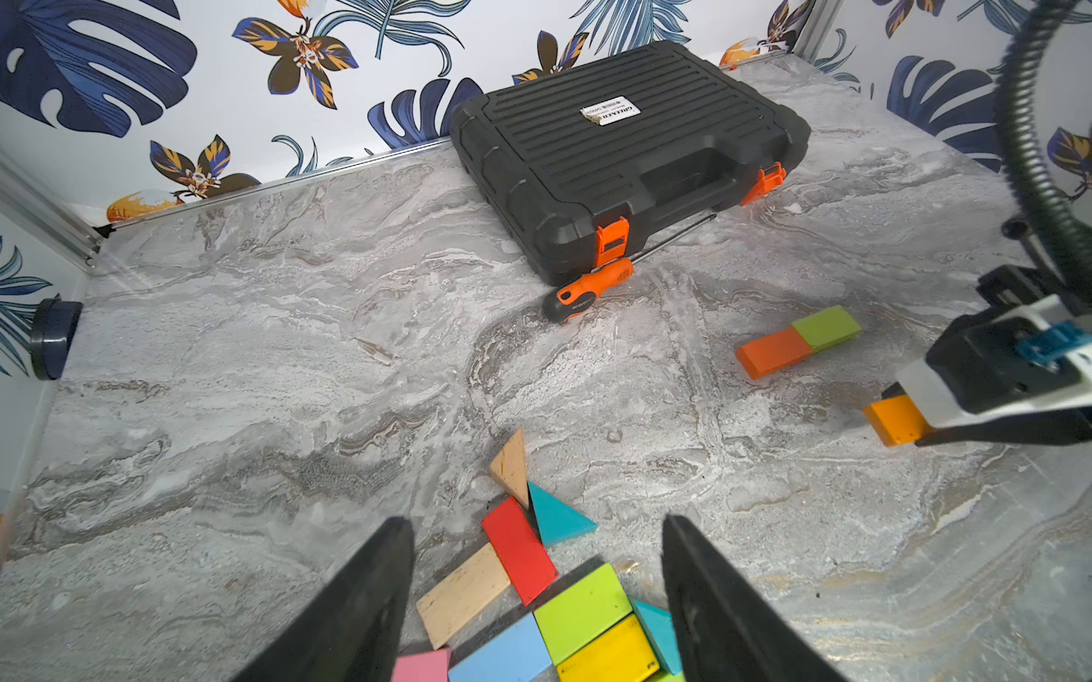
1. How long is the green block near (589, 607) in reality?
6.0 centimeters
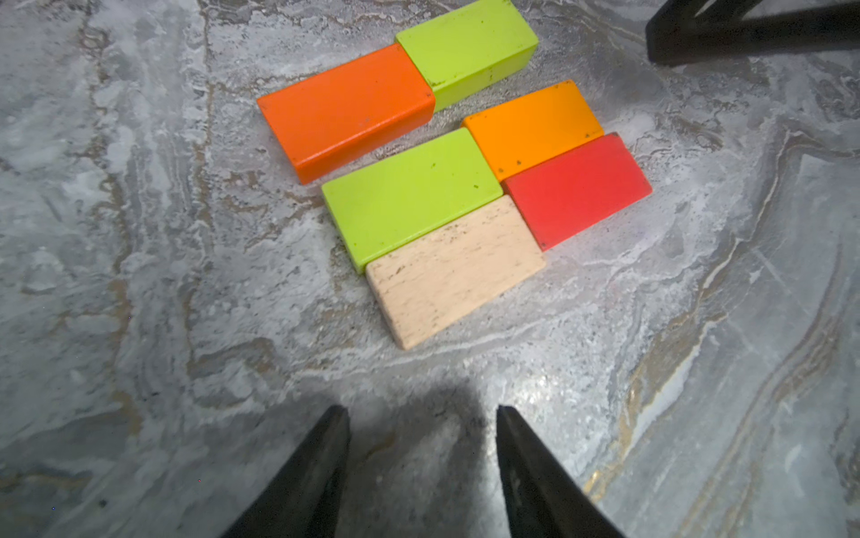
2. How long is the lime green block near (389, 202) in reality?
5.6 centimeters
